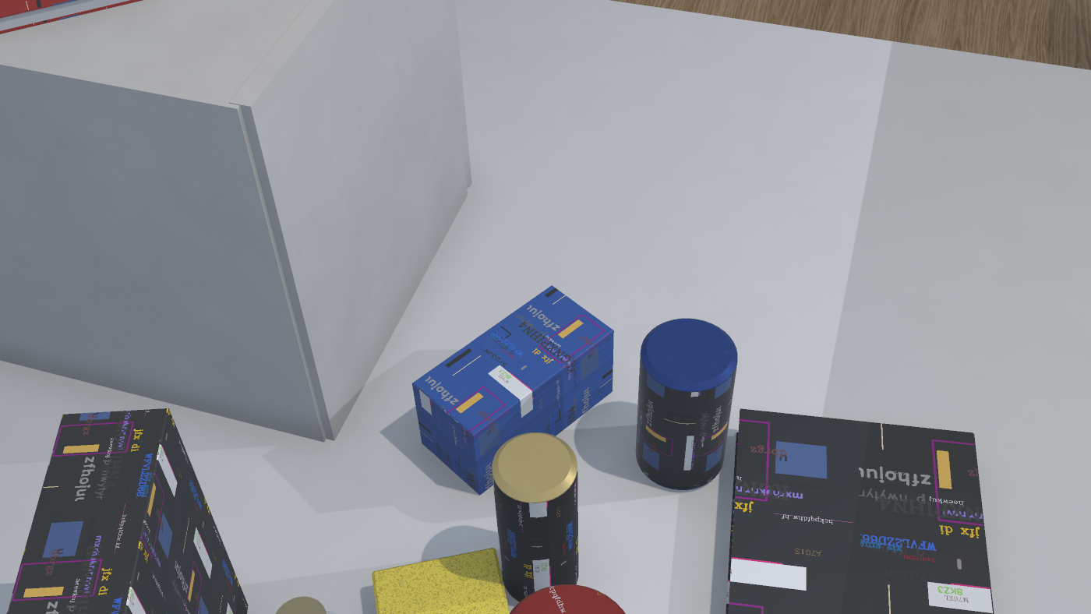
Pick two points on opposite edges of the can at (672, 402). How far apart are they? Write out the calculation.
Physical span: about 6.3 cm
Endpoints: (638, 399), (730, 408)
Apparent span = sqrt((730 - 638)^2 + (408 - 399)^2) = 92 px
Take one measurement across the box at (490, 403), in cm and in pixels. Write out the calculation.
Physical span: about 15.9 cm
Endpoints: (431, 450), (598, 319)
Apparent span = sqrt((598 - 431)^2 + (450 - 319)^2) = 212 px
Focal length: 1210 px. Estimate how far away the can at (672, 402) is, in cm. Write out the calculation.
Distance = focal length * physical span / apparent span = 1210 * 6.3 / 92 = 82.9 cm
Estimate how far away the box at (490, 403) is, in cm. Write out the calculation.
Distance = focal length * physical span / apparent span = 1210 * 15.9 / 212 = 90.8 cm
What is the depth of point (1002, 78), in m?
1.222
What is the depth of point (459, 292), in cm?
103.3
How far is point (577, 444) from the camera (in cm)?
91.9
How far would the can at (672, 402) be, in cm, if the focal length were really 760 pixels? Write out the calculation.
Distance = focal length * physical span / apparent span = 760 * 6.3 / 92 = 52.0 cm
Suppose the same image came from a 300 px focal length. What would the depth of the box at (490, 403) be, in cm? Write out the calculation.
Distance = focal length * physical span / apparent span = 300 * 15.9 / 212 = 22.5 cm
